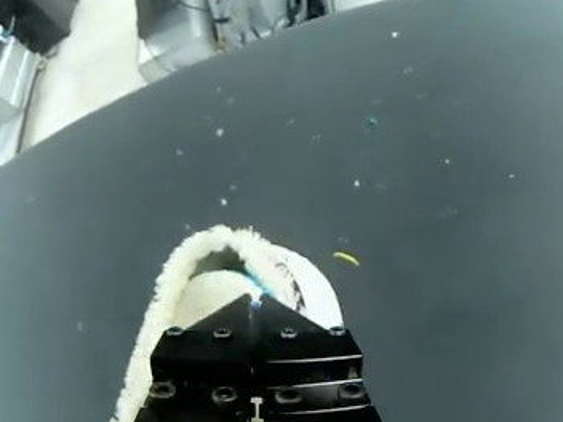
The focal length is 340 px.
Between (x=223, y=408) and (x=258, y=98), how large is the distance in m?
0.17

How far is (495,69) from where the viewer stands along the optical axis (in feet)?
0.53

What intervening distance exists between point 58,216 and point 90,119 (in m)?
0.08

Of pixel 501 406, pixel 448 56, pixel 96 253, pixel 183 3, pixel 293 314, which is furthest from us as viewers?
pixel 183 3

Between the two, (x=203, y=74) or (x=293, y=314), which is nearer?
(x=293, y=314)

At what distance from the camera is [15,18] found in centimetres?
121.9

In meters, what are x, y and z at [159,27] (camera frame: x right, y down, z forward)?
(-0.352, -0.531, 0.837)

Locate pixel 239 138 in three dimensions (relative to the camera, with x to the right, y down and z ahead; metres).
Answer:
(-0.024, -0.042, 0.191)

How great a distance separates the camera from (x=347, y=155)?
17.3 centimetres

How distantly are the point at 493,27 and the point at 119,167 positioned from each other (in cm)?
27.2

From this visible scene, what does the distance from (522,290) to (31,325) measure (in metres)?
0.32

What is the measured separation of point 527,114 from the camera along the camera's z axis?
0.15 meters

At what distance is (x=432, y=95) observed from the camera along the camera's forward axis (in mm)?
168

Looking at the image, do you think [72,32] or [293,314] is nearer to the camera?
[293,314]

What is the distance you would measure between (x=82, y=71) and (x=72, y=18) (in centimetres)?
62.7

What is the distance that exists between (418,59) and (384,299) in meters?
0.14

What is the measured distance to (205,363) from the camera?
0.244ft

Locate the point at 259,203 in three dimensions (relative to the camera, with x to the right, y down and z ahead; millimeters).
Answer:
(-11, -4, 178)

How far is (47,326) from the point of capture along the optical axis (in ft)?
0.64

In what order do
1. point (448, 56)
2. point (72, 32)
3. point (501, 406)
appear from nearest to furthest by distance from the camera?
point (501, 406), point (448, 56), point (72, 32)

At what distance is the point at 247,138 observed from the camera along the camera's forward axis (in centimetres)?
19.0

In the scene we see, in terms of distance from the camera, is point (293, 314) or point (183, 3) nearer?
point (293, 314)

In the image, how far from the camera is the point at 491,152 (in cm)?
15.3
